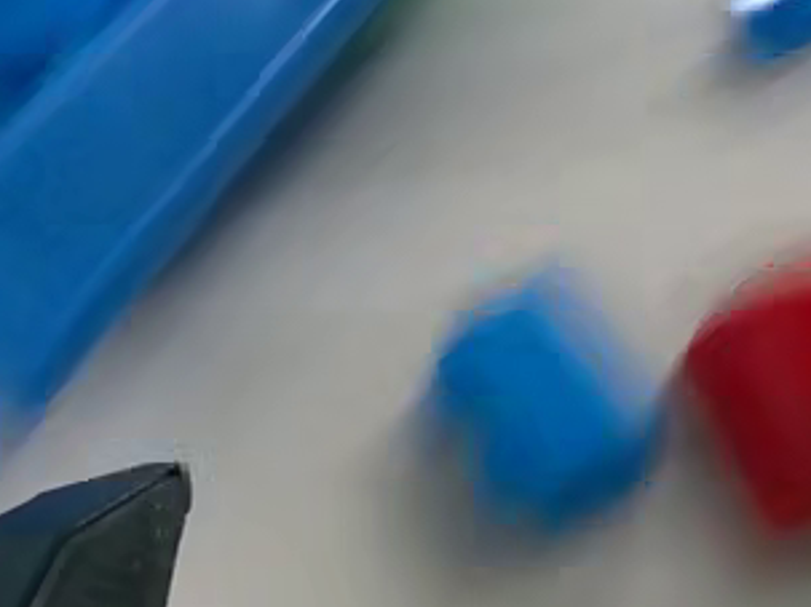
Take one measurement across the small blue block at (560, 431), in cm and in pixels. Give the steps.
Real span: about 3.6 cm
Edges: (466, 312), (616, 501)
Span in the image = sqrt((616 - 466)^2 + (501 - 312)^2) = 241 px
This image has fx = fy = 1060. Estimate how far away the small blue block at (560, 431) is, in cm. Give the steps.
Depth = focal length * real span / span in the image = 1060 * 3.6 / 241 = 15.8 cm
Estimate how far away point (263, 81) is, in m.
0.173
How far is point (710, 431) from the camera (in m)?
0.148
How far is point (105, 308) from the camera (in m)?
0.157
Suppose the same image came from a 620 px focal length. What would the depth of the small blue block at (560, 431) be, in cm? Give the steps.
Depth = focal length * real span / span in the image = 620 * 3.6 / 241 = 9.3 cm
